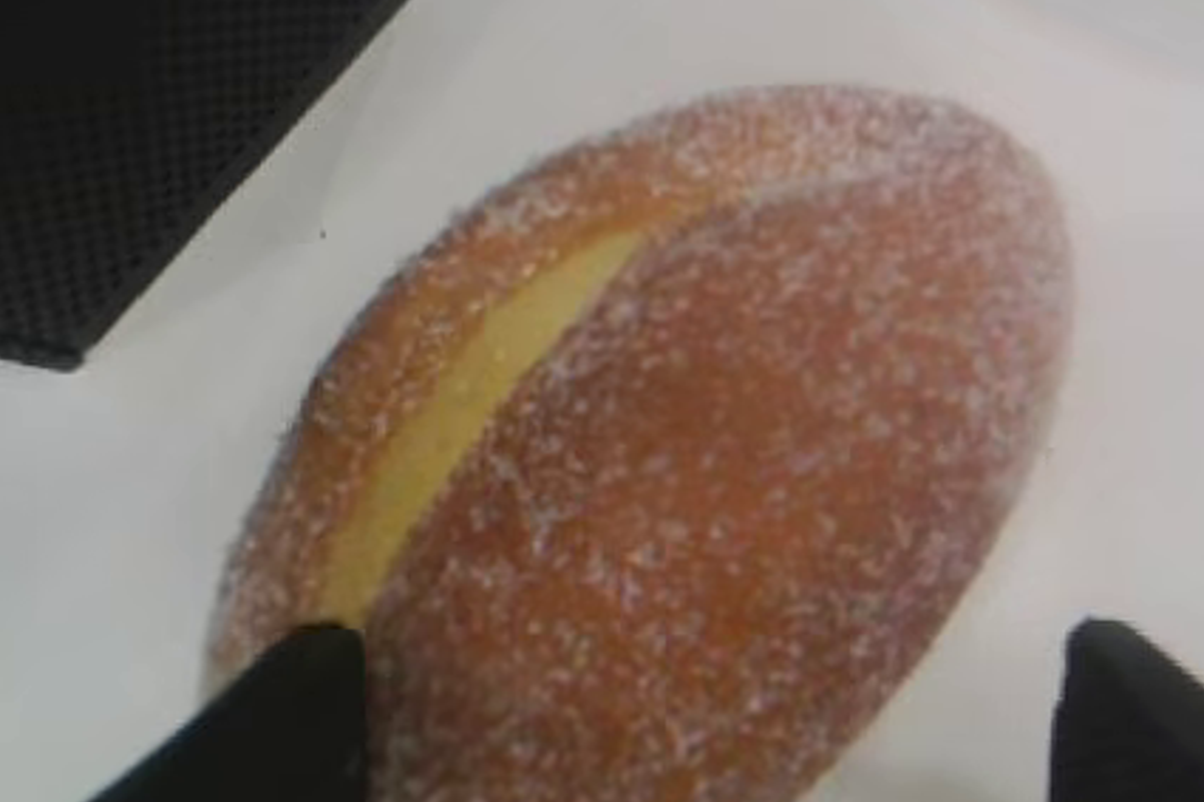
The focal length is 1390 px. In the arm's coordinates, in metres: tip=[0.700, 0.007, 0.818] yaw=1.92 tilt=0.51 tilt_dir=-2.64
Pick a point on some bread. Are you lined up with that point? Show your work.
Bread: pixel (686, 548)
Where the gripper would land: (711, 724)
Offset right in the image ≈ -0.001 m
Offset up in the image ≈ 0.014 m
Image right, in the arm's axes = (cos(yaw), sin(yaw)) = (cos(1.92), sin(1.92)) = (-0.342, 0.940)
Image up, in the arm's axes = (-sin(yaw), cos(yaw)) = (-0.940, -0.342)
Move = offset right × image right + offset up × image up = -0.001 × (-0.342, 0.940) + 0.014 × (-0.940, -0.342) = (-0.013, -0.006) m
Goal = tip + move = (0.700, 0.007) + (-0.013, -0.006) = (0.687, 0.001) m
Length of the move = √((-0.013)² + (-0.006)²) = 0.014 m
Lined up (within 0.02 m)? 0.014 < 0.02, so yes
